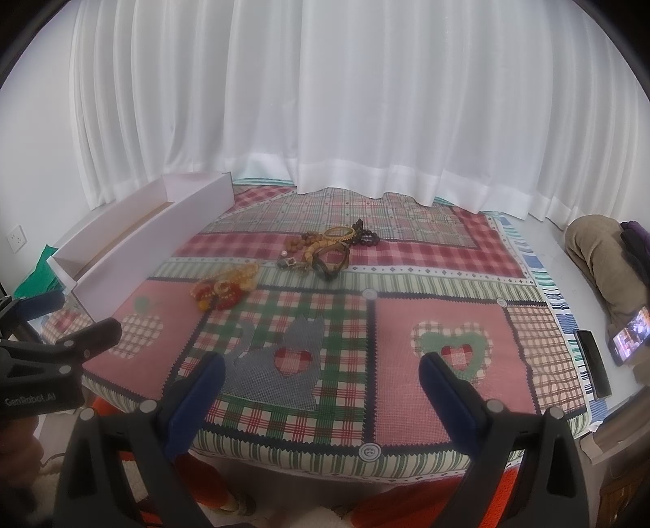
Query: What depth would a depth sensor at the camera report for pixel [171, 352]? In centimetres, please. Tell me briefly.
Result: 29.4 cm from the camera.
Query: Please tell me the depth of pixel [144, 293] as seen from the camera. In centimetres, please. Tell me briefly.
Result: Approximately 38.6 cm.
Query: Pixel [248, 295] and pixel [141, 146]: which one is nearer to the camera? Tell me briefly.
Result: Closer: pixel [248, 295]
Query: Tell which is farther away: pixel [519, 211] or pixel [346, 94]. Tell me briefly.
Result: Pixel [519, 211] is deeper.
